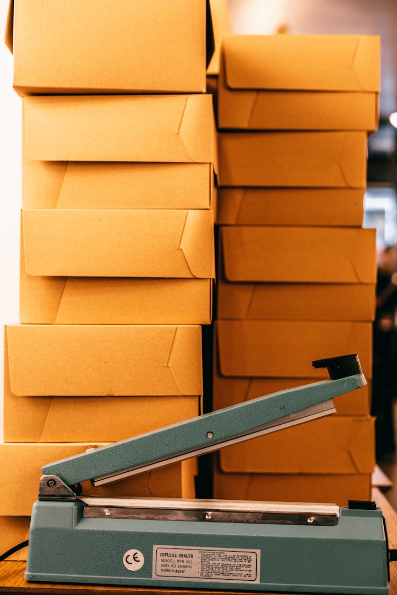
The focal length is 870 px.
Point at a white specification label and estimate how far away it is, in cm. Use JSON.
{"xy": [206, 563], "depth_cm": 106.5}
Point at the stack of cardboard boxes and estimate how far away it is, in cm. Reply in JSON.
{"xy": [295, 256], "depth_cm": 140.0}
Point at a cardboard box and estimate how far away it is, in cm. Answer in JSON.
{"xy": [104, 360], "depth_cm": 120.9}
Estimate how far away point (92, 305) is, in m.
1.23
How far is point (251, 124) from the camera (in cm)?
141.4
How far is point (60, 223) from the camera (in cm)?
120.9
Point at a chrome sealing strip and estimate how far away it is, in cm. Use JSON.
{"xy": [213, 504], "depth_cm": 111.0}
